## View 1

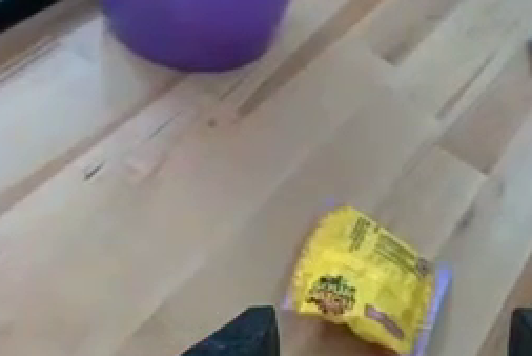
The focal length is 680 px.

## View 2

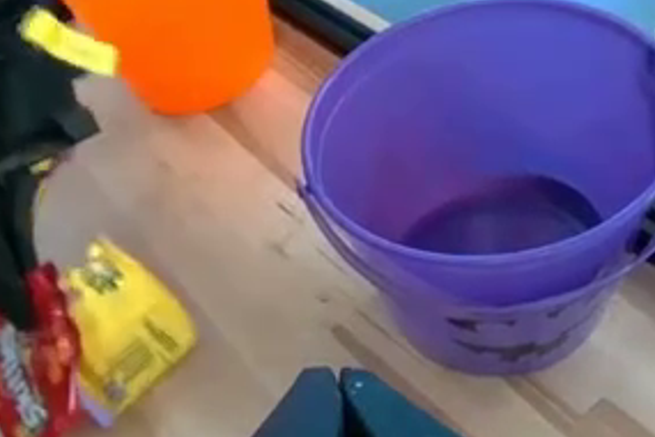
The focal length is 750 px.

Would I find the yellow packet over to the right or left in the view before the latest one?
right
